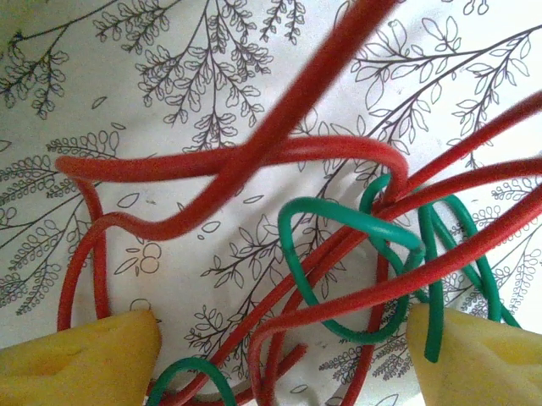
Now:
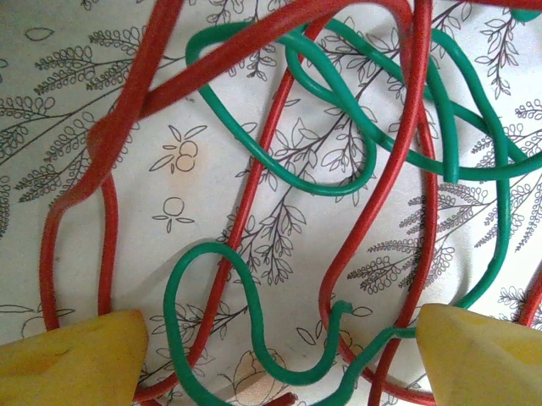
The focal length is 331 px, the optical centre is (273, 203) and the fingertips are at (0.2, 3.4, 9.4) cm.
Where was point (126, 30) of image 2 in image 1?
[83, 137]
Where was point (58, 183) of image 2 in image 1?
[25, 291]
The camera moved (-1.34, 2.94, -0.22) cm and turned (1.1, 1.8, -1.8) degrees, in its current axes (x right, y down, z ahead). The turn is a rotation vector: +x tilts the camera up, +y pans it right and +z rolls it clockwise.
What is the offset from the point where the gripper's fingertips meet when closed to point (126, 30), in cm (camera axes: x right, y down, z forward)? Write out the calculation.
In image 1: (83, 137)
Lens distortion: small
Without the rotation = (83, 137) rotated by (-1.1, -1.8, 1.8) degrees = (72, 136)
Shift in y = 136 - 30 = 106 px
Pixels from centre = 136 - 203 = -67 px
Depth = (focal length · move down - pixels from centre · move ahead) / shift = (331 · 2.94 - (-67) · (-0.22)) / 106 = (973.14 - 14.74) / 106 = 958.4 / 106 = 9.0 cm
Right of the camera = (x - centre x) · depth / focal length = (126 - 273) · 9.0 / 331 = -4.0 cm
Down from the camera = (y - centre y) · depth / focal length = (30 - 203) · 9.0 / 331 = -4.7 cm
From the fingertips = (right, down, depth) - fingertips = (-4.0, -4.7, 9.0) - (0.2, 3.4, 9.4) = (-4.2, -8.1, -0.4) cm
Between the fingers? no
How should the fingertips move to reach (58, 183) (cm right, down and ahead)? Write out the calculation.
In image 1: (25, 291)
Lens distortion: small
Without the rotation = (25, 291) rotated by (-1.1, -1.8, 1.8) degrees = (4, 292)
Shift in y = 292 - 183 = 109 px
Pixels from centre = 292 - 203 = 89 px
Depth = (focal length · move down - pixels from centre · move ahead) / shift = (331 · 2.94 - 89 · (-0.22)) / 109 = (973.14 - (-19.58)) / 109 = 992.72 / 109 = 9.1 cm
Right of the camera = (x - centre x) · depth / focal length = (58 - 273) · 9.1 / 331 = -5.9 cm
Down from the camera = (y - centre y) · depth / focal length = (183 - 203) · 9.1 / 331 = -0.5 cm
From the fingertips = (right, down, depth) - fingertips = (-5.9, -0.5, 9.1) - (0.2, 3.4, 9.4) = (-6.1, -3.9, -0.3) cm
Between the fingers? no
